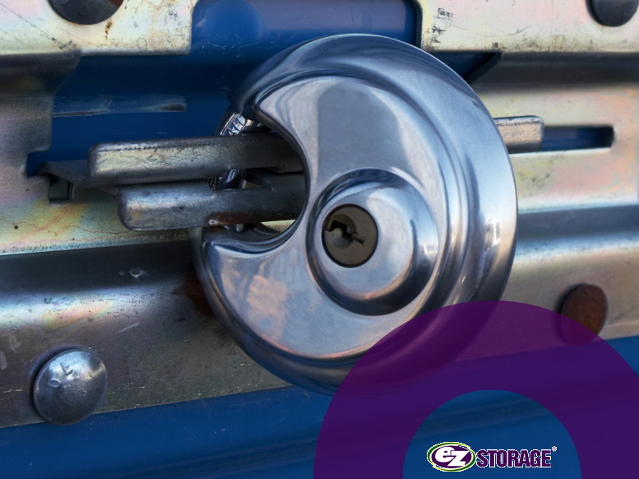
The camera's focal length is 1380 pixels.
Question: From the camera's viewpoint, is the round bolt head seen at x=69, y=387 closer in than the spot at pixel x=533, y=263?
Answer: yep

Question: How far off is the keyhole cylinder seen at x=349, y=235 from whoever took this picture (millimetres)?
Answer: 269 millimetres

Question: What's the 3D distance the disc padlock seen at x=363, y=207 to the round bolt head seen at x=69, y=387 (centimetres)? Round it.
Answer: 8 centimetres

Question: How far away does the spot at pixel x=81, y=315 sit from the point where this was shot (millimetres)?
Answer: 290 millimetres

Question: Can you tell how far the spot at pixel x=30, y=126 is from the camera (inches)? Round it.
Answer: 11 inches

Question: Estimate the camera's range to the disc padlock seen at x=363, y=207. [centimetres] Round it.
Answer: 27 centimetres

